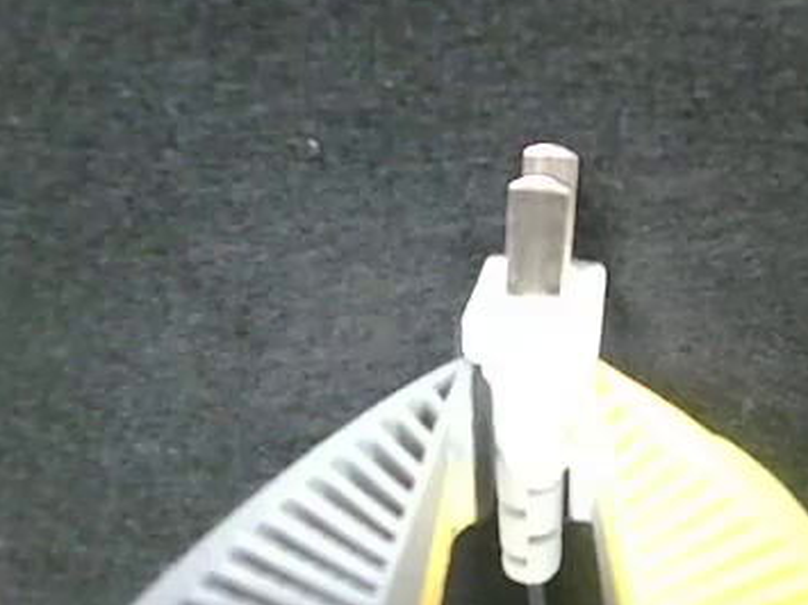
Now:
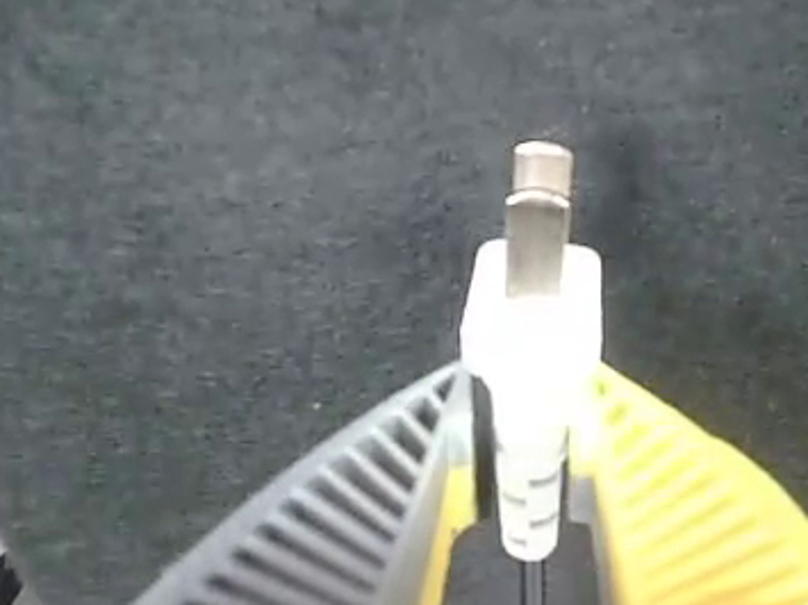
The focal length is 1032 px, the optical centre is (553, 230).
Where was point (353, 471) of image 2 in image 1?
on the gripper
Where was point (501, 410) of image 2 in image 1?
moved
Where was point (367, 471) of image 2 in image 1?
on the gripper
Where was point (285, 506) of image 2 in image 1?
on the gripper
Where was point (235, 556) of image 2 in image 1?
on the gripper
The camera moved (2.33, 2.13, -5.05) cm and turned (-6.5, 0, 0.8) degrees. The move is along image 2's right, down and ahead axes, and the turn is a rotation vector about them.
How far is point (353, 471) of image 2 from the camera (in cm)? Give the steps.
Match in image 1: it moves with the camera, so can't triangulate
Estimated depth ~ 10.2 cm
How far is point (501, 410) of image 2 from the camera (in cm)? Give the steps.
Match in image 1: it moved, so can't triangulate
Estimated depth ~ 12.0 cm
